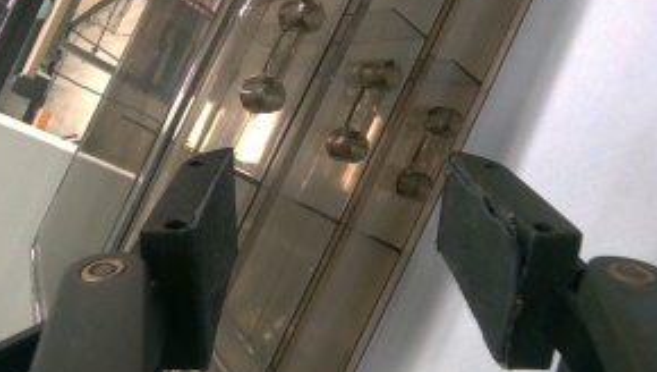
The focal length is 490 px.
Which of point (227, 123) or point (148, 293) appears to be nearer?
point (148, 293)

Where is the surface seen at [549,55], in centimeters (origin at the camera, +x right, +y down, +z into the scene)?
(8.0, -4.7, 18.3)

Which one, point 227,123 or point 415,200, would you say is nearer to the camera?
point 227,123

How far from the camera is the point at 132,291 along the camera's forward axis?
0.068m

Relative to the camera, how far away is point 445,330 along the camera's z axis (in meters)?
0.169

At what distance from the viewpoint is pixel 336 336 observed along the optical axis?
0.589ft

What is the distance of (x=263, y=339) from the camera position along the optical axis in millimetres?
162

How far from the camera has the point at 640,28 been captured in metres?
0.162

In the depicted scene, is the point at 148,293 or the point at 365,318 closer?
the point at 148,293

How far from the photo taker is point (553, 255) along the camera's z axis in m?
0.077

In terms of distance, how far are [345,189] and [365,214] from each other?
0.045 ft

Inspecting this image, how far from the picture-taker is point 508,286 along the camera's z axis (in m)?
0.082

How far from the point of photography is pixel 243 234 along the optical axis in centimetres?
15.1

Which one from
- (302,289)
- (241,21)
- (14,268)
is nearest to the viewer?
(241,21)

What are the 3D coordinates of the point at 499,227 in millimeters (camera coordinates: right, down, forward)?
(29, 7, 84)

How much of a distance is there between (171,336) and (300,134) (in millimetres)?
85

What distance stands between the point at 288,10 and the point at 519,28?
10.4cm

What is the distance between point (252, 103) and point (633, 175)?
0.368 ft

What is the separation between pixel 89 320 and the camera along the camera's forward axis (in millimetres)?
62

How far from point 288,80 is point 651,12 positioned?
11.8cm

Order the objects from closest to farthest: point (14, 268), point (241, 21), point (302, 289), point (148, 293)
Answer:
point (148, 293)
point (241, 21)
point (302, 289)
point (14, 268)

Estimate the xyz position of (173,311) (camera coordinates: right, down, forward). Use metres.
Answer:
(-0.026, 0.021, 0.080)

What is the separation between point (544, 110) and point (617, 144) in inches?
1.16
